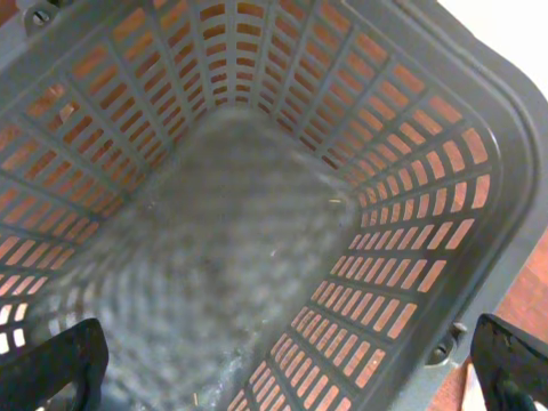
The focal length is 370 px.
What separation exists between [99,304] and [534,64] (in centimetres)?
59.0

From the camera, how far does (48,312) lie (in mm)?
396

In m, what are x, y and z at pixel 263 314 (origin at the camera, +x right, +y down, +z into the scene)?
(-0.012, 0.124, 0.422)

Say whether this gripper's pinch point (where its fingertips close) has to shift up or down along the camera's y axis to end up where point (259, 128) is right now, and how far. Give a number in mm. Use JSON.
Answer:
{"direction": "up", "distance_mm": 127}

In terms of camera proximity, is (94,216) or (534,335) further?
(534,335)

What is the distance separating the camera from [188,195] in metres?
0.432

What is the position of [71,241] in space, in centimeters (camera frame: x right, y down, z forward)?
(-20.6, 3.7, 38.7)

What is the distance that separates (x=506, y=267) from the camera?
0.178 m

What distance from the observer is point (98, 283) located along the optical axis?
40.7cm

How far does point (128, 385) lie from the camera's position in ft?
1.296

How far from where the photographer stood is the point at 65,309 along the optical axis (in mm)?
399

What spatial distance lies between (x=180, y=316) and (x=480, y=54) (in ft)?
1.204

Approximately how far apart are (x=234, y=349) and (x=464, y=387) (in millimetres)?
305

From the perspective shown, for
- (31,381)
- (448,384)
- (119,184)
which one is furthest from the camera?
(448,384)

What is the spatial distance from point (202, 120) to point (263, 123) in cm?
7.2

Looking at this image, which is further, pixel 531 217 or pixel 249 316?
pixel 249 316

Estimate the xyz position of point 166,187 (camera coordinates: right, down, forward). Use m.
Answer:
(-0.122, -0.020, 0.430)

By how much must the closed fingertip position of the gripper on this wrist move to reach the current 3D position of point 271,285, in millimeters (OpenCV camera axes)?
(-6, 59, 333)

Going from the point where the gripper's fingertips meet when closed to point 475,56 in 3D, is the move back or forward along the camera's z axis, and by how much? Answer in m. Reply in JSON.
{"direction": "forward", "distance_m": 0.102}

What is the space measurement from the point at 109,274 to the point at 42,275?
0.199 ft

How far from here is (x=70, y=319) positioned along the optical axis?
0.399m

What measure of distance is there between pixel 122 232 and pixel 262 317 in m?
0.182

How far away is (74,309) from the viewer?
0.401 m

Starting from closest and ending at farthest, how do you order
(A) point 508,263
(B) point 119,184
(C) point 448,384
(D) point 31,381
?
1. (D) point 31,381
2. (A) point 508,263
3. (B) point 119,184
4. (C) point 448,384

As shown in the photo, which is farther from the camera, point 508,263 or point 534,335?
point 534,335

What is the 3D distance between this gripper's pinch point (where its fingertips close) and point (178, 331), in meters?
0.348

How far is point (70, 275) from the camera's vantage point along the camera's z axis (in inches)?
15.91
